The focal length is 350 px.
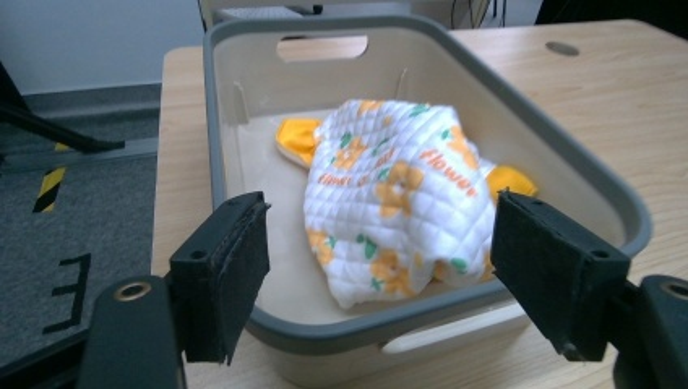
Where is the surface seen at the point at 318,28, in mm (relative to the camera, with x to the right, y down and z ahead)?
(-22, -141, 298)

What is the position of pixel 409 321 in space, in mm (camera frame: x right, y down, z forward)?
(24, 46, 128)

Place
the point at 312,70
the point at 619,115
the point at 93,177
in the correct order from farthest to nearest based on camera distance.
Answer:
the point at 93,177 > the point at 619,115 > the point at 312,70

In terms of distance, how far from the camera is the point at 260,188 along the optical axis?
0.894 feet

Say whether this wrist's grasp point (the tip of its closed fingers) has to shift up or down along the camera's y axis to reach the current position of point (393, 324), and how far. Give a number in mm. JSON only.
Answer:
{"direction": "down", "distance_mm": 39}

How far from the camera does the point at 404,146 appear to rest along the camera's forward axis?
0.607 ft

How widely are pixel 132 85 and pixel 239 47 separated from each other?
4.046 ft

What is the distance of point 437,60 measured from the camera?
305mm

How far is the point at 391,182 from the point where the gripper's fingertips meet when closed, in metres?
0.072

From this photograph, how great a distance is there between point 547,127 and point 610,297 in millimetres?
168

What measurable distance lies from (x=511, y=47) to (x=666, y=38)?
0.302 meters

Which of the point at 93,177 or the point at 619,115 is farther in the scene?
the point at 93,177

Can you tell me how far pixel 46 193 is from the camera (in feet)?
3.252

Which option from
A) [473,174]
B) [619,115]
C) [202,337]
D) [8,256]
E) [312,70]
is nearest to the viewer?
[202,337]

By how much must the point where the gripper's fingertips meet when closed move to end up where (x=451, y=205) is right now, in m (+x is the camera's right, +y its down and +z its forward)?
(0.039, -0.003, 0.044)

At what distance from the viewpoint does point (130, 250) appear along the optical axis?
0.886 m

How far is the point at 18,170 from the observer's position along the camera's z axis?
1044 millimetres

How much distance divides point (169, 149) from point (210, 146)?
0.153m

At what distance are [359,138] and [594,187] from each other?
0.142 meters

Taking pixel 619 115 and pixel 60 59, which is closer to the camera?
pixel 619 115

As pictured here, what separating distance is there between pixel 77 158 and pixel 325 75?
1.120 meters

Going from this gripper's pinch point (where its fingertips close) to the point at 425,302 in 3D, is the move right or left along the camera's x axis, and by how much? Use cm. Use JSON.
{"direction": "right", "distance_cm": 2.0}

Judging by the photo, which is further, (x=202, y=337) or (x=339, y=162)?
(x=339, y=162)

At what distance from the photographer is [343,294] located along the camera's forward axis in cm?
19.6

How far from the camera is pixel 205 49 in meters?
0.245

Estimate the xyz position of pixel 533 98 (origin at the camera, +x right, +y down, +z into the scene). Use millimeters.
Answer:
(220, -113, 409)

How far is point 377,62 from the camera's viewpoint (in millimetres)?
335
